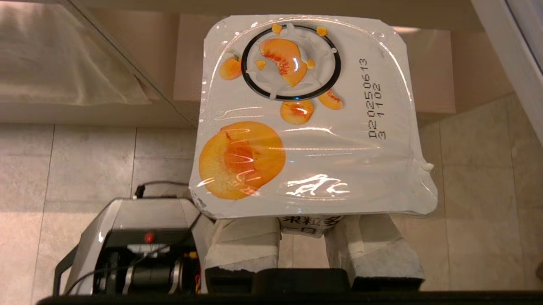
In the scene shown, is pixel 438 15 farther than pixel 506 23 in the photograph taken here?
Yes

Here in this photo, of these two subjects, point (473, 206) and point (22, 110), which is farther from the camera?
point (473, 206)

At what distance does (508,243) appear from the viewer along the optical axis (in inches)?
48.04

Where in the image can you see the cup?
[309,118]

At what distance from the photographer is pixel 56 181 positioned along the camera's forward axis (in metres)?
1.101

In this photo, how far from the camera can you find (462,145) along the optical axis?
1.244 metres

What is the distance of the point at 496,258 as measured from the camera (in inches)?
47.69

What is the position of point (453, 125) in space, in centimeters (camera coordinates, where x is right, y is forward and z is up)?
(82.5, 125.5, 12.6)

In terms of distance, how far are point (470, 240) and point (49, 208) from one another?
1.774m

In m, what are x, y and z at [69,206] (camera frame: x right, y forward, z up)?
(-0.815, 1.093, -0.218)

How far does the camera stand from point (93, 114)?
0.948 metres

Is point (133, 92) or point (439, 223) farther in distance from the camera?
point (439, 223)

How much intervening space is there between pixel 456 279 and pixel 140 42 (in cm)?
146.2

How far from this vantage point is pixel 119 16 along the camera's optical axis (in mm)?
459

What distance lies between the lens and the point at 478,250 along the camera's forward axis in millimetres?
1207

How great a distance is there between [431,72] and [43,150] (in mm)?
1460

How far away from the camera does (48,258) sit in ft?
3.499

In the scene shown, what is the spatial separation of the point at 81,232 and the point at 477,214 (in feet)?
5.509
